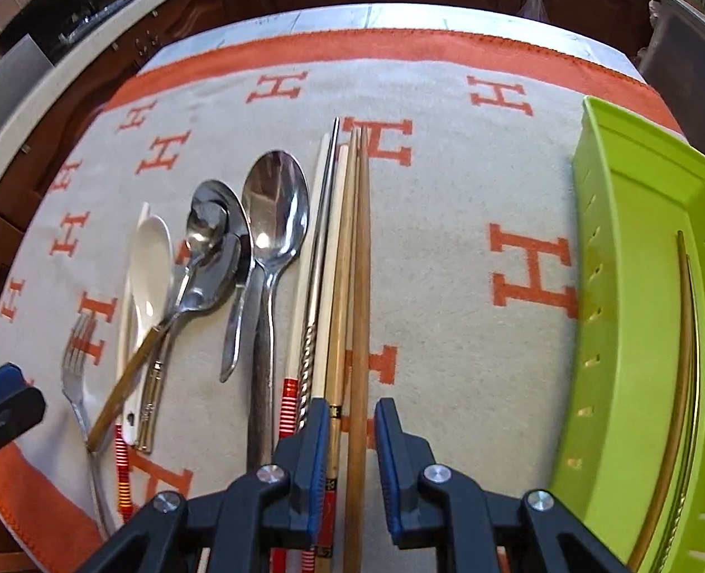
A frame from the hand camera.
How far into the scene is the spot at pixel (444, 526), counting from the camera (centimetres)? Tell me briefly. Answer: The camera is 5.9 centimetres from the spot at pixel (444, 526).
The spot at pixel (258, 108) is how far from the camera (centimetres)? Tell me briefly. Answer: 23.4 centimetres or so.
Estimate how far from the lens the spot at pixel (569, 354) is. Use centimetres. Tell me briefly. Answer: 13.1 centimetres.
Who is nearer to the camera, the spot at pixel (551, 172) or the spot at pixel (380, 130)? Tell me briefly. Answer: The spot at pixel (551, 172) is closer.
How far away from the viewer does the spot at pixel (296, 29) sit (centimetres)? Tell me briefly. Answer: 30.5 centimetres from the camera.
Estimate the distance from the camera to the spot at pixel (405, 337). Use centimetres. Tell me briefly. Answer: Roughly 14.6 centimetres.
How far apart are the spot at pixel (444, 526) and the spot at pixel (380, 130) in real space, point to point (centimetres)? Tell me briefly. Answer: It comes to 20.8 centimetres.
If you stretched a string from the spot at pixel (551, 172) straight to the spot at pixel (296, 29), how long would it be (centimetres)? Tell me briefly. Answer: Roughly 31.7 centimetres.
